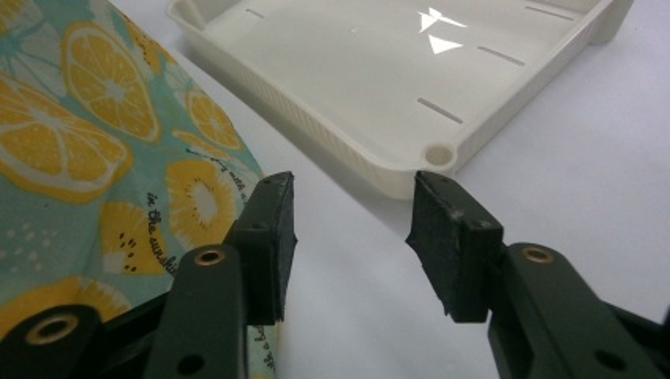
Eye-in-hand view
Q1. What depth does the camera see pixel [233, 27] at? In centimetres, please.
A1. 34.7 centimetres.

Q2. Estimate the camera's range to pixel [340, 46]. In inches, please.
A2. 11.3 inches.

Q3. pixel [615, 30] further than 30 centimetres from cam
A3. No.

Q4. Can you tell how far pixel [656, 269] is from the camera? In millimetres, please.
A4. 150 millimetres.

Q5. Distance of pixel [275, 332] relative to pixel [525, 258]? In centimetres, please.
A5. 13.3 centimetres.

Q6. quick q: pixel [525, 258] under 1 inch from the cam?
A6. No.

